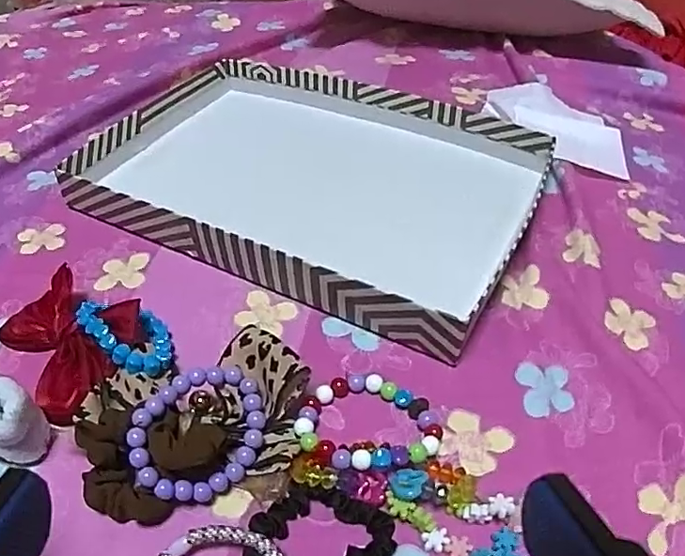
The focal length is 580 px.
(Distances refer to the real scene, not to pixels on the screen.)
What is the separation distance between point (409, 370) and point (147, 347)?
0.15 metres

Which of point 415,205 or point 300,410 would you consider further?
point 415,205

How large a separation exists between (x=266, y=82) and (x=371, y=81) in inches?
5.37

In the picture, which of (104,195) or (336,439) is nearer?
(336,439)

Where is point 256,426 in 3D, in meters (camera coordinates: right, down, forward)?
(-0.041, 0.072, 0.269)

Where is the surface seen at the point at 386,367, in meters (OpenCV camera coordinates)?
(0.026, 0.051, 0.328)

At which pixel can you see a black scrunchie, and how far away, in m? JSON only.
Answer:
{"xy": [326, 547], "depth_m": 0.240}

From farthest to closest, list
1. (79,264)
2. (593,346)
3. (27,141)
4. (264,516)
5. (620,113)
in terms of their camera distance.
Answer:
(620,113), (27,141), (79,264), (593,346), (264,516)

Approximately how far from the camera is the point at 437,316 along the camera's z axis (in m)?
0.30

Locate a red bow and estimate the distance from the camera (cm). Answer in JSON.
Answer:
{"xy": [54, 345], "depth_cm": 31.3}

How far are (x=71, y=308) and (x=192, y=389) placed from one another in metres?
0.12

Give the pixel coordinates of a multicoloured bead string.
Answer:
(383,448)

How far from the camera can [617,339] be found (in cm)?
35.4

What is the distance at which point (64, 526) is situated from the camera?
0.23 metres

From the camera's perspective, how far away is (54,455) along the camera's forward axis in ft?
0.87

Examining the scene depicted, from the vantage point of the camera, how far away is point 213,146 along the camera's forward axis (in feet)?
1.68

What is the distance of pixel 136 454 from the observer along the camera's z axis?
0.782ft

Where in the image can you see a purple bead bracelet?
(195, 444)

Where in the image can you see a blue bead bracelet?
[124,338]

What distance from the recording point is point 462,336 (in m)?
0.31

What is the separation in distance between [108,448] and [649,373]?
1.056ft

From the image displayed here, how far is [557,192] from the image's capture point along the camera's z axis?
481 millimetres

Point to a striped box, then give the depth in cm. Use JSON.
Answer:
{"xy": [213, 232], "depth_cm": 35.5}
